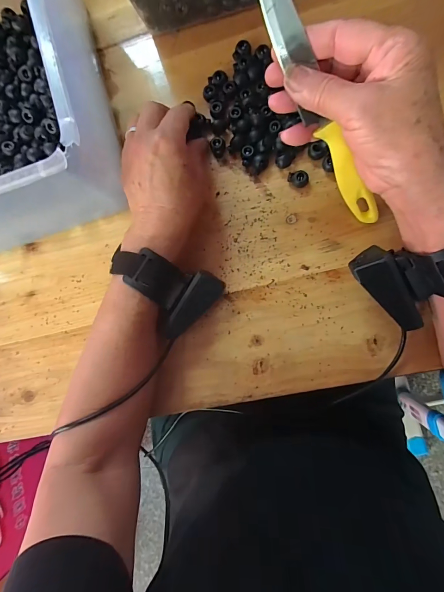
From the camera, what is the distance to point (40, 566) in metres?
0.201

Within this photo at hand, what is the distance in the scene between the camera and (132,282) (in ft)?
0.850

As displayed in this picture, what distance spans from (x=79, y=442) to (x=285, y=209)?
0.268 meters

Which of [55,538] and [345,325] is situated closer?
[55,538]

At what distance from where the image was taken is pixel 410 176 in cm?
18.7

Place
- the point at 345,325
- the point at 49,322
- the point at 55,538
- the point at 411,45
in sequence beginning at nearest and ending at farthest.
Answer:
the point at 411,45 < the point at 55,538 < the point at 345,325 < the point at 49,322

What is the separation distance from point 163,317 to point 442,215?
0.728 ft

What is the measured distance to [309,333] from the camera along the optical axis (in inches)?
11.81

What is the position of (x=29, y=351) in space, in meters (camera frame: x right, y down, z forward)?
(-0.207, 0.059, 0.349)

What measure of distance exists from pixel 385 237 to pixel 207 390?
22.1 centimetres

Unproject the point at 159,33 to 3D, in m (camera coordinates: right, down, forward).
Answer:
(-0.066, -0.278, 0.333)

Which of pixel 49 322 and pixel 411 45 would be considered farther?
pixel 49 322

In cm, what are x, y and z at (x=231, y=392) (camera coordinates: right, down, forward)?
(1.0, 9.4, 31.0)

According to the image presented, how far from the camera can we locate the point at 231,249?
31.5cm

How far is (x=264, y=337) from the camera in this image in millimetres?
308

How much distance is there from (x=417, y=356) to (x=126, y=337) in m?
0.257

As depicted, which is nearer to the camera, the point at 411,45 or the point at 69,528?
the point at 411,45

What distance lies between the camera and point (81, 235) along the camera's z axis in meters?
0.344

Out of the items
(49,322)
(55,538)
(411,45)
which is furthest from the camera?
(49,322)

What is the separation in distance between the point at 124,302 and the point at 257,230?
0.471ft

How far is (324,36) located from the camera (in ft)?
0.627

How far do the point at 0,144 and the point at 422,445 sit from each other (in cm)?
113.3

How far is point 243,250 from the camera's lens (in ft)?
1.028
